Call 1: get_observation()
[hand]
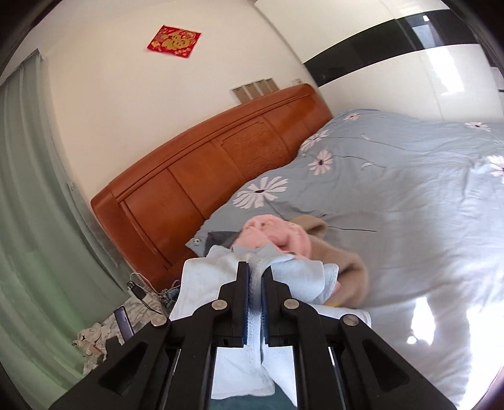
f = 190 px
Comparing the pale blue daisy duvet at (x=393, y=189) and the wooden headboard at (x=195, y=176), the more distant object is the wooden headboard.
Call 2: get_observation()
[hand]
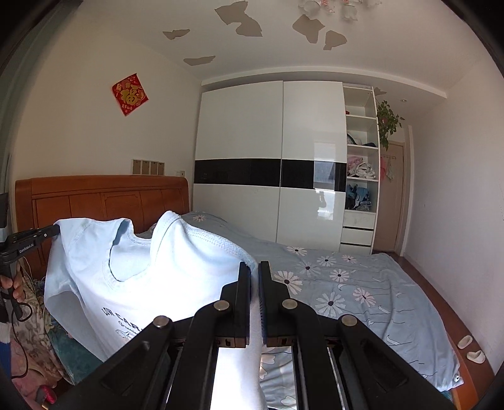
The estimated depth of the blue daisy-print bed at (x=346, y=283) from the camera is 1012 millimetres.
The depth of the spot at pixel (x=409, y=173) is 2506 millimetres.
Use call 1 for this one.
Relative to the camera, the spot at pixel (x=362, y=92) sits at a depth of 1189 millimetres.
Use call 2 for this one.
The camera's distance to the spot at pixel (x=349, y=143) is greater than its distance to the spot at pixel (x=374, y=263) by 473 millimetres.
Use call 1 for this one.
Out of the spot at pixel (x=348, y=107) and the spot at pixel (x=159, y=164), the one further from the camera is the spot at pixel (x=348, y=107).
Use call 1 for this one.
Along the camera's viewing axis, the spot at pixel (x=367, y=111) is 1048 millimetres out.
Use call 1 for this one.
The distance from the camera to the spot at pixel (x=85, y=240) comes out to 743 millimetres.
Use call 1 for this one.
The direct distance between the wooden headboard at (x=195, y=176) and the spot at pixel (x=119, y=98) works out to 736 millimetres.
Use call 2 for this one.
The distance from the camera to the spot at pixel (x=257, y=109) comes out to 1909 millimetres.
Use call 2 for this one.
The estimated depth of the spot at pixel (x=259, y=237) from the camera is 2120 millimetres.
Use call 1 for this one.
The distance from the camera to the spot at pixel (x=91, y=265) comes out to 754 millimetres.
